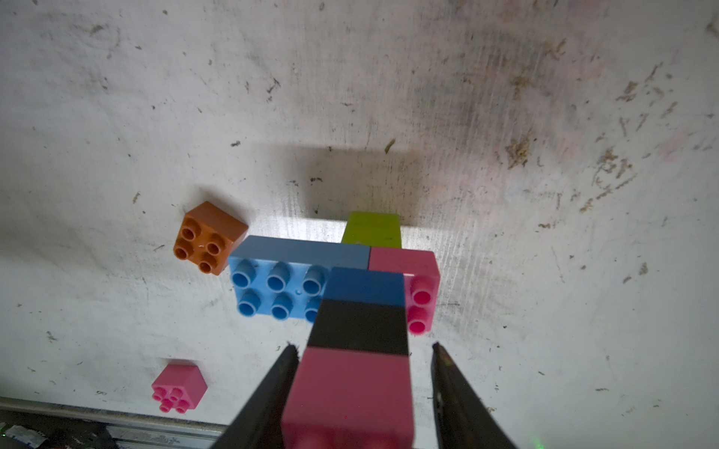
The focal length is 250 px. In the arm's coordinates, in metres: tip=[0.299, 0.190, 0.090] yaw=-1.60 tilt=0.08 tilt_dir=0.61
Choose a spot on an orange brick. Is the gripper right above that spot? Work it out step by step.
Orange brick: at (211, 236)
Spot straight below the gripper: (373, 248)
Error right in the picture: about -0.101 m
Error up in the picture: about 0.014 m
Picture right, in the arm's axes = (cos(yaw), sin(yaw)) = (cos(-1.60), sin(-1.60)) = (-0.029, -1.000)
Picture up, in the arm's axes = (-sin(yaw), cos(yaw)) = (1.000, -0.029)
Move = error right * picture right + error up * picture up = -0.101 * (-0.029, -1.000) + 0.014 * (1.000, -0.029) = (0.017, 0.101) m
Target = tip + move = (0.299, 0.190) + (0.017, 0.101) = (0.316, 0.291) m
Distance to move = sqrt(0.017^2 + 0.101^2) = 0.102 m
Lined up (within 0.02 m)? 0.102 >= 0.02, so no
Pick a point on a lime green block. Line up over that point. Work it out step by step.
Lime green block: at (373, 229)
Spot straight below the gripper: (373, 248)
Error right in the picture: about -0.001 m
Error up in the picture: about 0.021 m
Picture right, in the arm's axes = (cos(yaw), sin(yaw)) = (cos(-1.60), sin(-1.60)) = (-0.029, -1.000)
Picture up, in the arm's axes = (-sin(yaw), cos(yaw)) = (1.000, -0.029)
Move = error right * picture right + error up * picture up = -0.001 * (-0.029, -1.000) + 0.021 * (1.000, -0.029) = (0.021, 0.000) m
Target = tip + move = (0.299, 0.190) + (0.021, 0.000) = (0.320, 0.190) m
Distance to move = sqrt(0.021^2 + 0.000^2) = 0.021 m
Lined up before moving (within 0.02 m)? 0.021 >= 0.02, so no
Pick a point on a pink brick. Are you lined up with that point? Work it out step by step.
Pink brick: at (178, 385)
Spot straight below the gripper: (373, 248)
Error right in the picture: about -0.166 m
Error up in the picture: about -0.125 m
Picture right, in the arm's axes = (cos(yaw), sin(yaw)) = (cos(-1.60), sin(-1.60)) = (-0.029, -1.000)
Picture up, in the arm's axes = (-sin(yaw), cos(yaw)) = (1.000, -0.029)
Move = error right * picture right + error up * picture up = -0.166 * (-0.029, -1.000) + (-0.125) * (1.000, -0.029) = (-0.120, 0.170) m
Target = tip + move = (0.299, 0.190) + (-0.120, 0.170) = (0.179, 0.360) m
Distance to move = sqrt((-0.120)^2 + 0.170^2) = 0.208 m
Lined up (within 0.02 m)? 0.208 >= 0.02, so no
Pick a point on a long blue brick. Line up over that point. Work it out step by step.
Long blue brick: at (278, 268)
Spot straight below the gripper: (373, 248)
Error right in the picture: about -0.043 m
Error up in the picture: about 0.020 m (as if seen from straight overhead; perspective puts the point's pixel below the landing spot)
Picture right, in the arm's axes = (cos(yaw), sin(yaw)) = (cos(-1.60), sin(-1.60)) = (-0.029, -1.000)
Picture up, in the arm's axes = (-sin(yaw), cos(yaw)) = (1.000, -0.029)
Move = error right * picture right + error up * picture up = -0.043 * (-0.029, -1.000) + 0.020 * (1.000, -0.029) = (0.021, 0.042) m
Target = tip + move = (0.299, 0.190) + (0.021, 0.042) = (0.320, 0.232) m
Distance to move = sqrt(0.021^2 + 0.042^2) = 0.047 m
Lined up before moving (within 0.02 m)? 0.047 >= 0.02, so no
